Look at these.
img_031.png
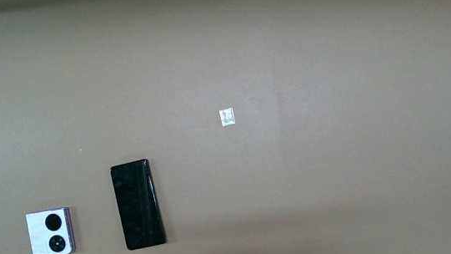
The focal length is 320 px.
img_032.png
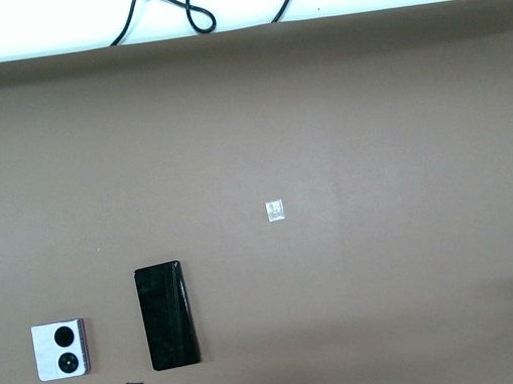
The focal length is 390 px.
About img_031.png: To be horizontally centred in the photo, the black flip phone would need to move right.
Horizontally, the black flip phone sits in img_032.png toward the left.
